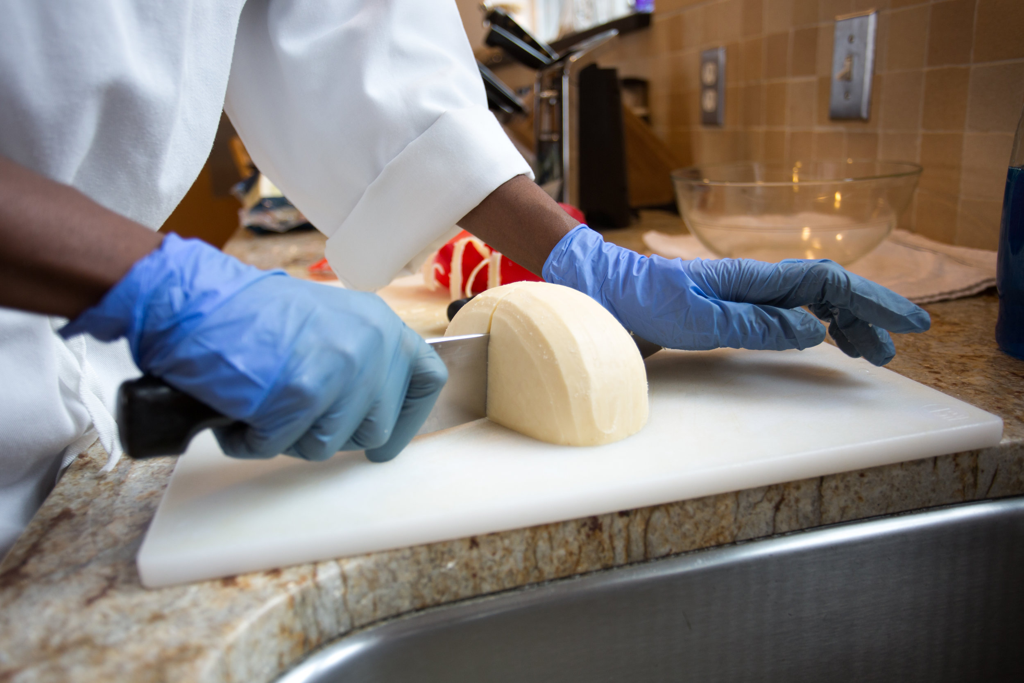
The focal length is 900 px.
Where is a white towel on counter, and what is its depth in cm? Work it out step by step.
Pixel: (886, 264)
Endpoints: (643, 240), (993, 273)
Apparent size = sqrt((993 - 643)^2 + (273 - 240)^2) = 352 px
Real size: about 31.4 cm
Distance = focal length * real size / apparent size = 900 * 31.4 / 352 = 80.3 cm
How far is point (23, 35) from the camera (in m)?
0.494
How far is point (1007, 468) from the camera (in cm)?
50.1
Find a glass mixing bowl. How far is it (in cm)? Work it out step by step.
Pixel: (795, 207)
Endpoints: (680, 209), (909, 201)
Apparent size = sqrt((909 - 680)^2 + (209 - 201)^2) = 229 px
Real size: about 20.1 cm
Distance = focal length * real size / apparent size = 900 * 20.1 / 229 = 79.0 cm
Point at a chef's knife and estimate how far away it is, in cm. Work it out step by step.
Pixel: (191, 416)
Endpoints: (118, 424), (658, 346)
Apparent size = sqrt((658 - 118)^2 + (424 - 346)^2) = 546 px
Real size: about 25.6 cm
Distance = focal length * real size / apparent size = 900 * 25.6 / 546 = 42.2 cm
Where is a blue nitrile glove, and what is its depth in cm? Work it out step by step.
Pixel: (733, 299)
Endpoints: (543, 271), (927, 327)
Apparent size = sqrt((927 - 543)^2 + (327 - 271)^2) = 388 px
Real size: about 24.8 cm
Distance = focal length * real size / apparent size = 900 * 24.8 / 388 = 57.5 cm
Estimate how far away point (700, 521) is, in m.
0.470
